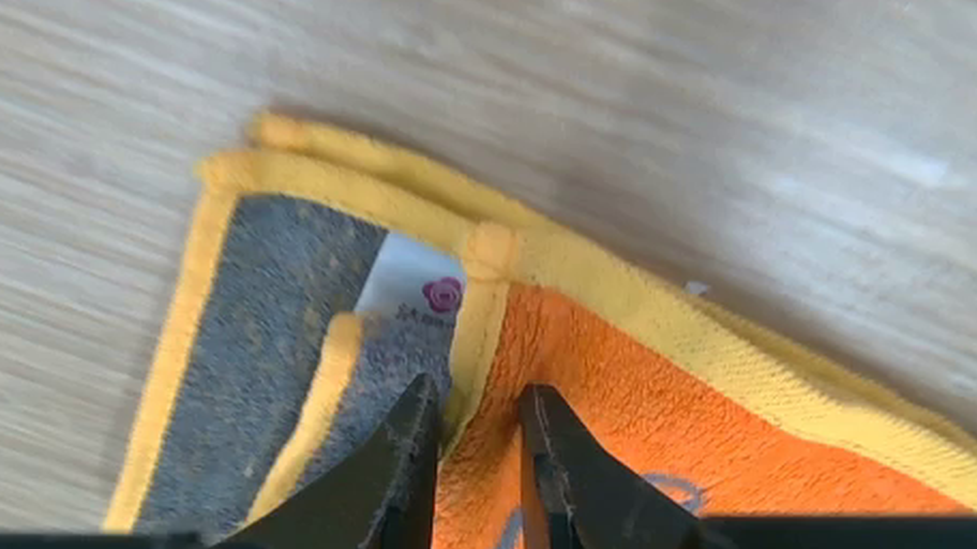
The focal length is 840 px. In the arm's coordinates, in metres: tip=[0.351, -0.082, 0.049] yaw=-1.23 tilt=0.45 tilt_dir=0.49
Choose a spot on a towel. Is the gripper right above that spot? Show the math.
Towel: at (352, 266)
Going straight down, the gripper lands at: (490, 362)
Offset right in the picture ≈ -0.029 m
Offset up in the picture ≈ 0.013 m
Picture right, in the arm's axes = (cos(yaw), sin(yaw)) = (cos(-1.23), sin(-1.23)) = (0.334, -0.942)
Picture up, in the arm's axes = (-sin(yaw), cos(yaw)) = (0.942, 0.334)
Move = offset right * picture right + offset up * picture up = -0.029 * (0.334, -0.942) + 0.013 * (0.942, 0.334) = (0.003, 0.032) m
New position = tip + move = (0.351, -0.082) + (0.003, 0.032) = (0.354, -0.050) m
Length of the move = sqrt(0.003^2 + 0.032^2) = 0.032 m
Lined up (within 0.02 m)? 0.032 >= 0.02, so no
